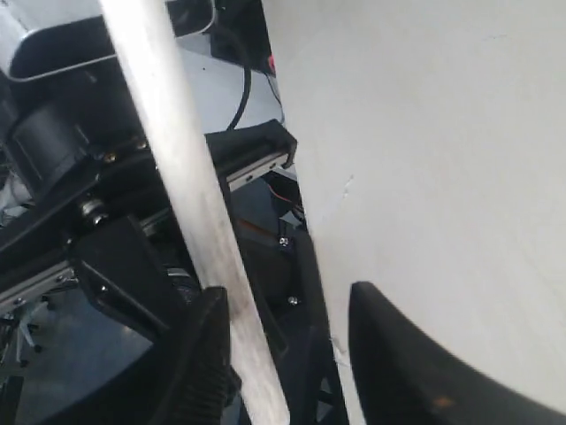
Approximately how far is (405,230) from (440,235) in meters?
0.038

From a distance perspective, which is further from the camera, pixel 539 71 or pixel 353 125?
pixel 353 125

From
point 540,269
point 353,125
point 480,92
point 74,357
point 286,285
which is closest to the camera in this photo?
point 540,269

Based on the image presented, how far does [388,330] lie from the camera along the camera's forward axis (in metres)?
0.089

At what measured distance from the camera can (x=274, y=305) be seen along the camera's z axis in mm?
452

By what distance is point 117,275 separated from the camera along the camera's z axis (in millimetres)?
148

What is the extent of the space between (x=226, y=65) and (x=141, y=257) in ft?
3.832

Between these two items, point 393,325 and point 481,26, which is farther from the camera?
point 481,26

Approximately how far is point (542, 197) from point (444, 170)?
0.298 ft

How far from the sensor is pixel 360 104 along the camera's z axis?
533mm

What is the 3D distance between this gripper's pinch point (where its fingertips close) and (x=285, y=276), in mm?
343

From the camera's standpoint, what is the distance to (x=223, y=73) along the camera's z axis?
4.079ft

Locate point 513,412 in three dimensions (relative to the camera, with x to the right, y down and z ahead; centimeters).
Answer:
(3.2, 3.0, 6.1)

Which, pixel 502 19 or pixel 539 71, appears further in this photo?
pixel 502 19

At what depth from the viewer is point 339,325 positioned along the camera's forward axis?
432 millimetres

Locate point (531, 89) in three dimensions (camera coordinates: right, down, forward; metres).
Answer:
(0.210, -0.089, 0.369)

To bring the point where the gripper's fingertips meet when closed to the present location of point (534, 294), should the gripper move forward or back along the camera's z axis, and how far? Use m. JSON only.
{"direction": "forward", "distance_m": 0.189}

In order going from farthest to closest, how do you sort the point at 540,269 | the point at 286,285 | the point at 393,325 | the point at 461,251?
the point at 286,285 > the point at 461,251 > the point at 540,269 > the point at 393,325

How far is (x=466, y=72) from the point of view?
42.7 centimetres

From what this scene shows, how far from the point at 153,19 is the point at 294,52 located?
64.4cm

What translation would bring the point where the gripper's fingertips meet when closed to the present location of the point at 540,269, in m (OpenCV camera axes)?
(0.182, 0.018, 0.192)

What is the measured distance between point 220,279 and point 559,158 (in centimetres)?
31.2

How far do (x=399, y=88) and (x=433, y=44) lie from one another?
0.056 m

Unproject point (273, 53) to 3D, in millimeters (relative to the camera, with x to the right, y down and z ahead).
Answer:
(-13, -251, 770)

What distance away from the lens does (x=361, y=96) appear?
53.7cm

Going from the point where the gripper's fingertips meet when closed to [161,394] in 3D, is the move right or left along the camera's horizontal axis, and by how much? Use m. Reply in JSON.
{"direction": "left", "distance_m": 0.021}

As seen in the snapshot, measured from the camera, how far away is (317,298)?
1.465 feet
